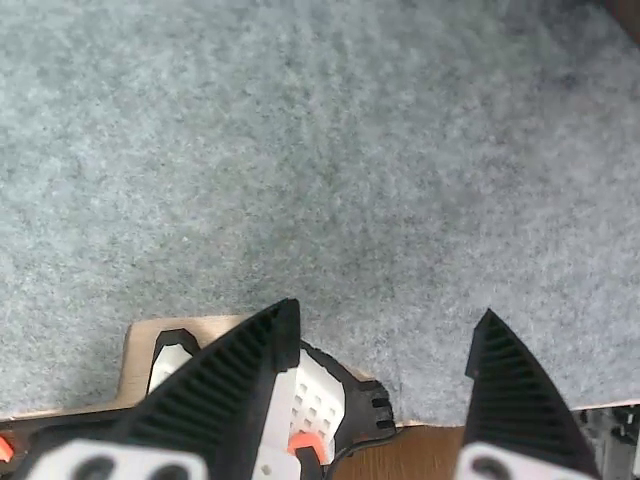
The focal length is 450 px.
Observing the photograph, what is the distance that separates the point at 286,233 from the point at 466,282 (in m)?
0.09

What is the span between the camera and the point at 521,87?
16.9 cm

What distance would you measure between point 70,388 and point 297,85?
0.21m

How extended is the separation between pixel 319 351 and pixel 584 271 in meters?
0.13

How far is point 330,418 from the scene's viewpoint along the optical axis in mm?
239

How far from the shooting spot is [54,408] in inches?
10.44

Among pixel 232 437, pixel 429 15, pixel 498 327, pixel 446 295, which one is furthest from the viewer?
pixel 446 295

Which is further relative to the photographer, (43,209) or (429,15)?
(43,209)

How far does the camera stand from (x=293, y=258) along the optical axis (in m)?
0.21

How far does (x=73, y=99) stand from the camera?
17.9cm

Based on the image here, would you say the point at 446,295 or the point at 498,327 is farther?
the point at 446,295

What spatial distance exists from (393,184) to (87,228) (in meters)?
0.14

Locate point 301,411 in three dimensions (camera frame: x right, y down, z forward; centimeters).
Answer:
(-1.5, 9.0, 23.7)

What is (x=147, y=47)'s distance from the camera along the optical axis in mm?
168

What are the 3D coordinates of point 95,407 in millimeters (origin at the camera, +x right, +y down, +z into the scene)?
(-137, 97, 263)

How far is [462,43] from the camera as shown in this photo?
0.535 ft

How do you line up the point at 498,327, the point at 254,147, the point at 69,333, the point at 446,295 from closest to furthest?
1. the point at 498,327
2. the point at 254,147
3. the point at 446,295
4. the point at 69,333

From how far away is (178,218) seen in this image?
0.657 feet

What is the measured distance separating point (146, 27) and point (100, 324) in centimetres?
14.8

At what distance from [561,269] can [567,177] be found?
4.4 cm

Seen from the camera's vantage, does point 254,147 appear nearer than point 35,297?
Yes

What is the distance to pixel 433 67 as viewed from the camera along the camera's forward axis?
16.7 cm

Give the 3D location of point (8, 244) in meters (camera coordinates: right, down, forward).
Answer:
(-0.152, 0.002, 0.214)
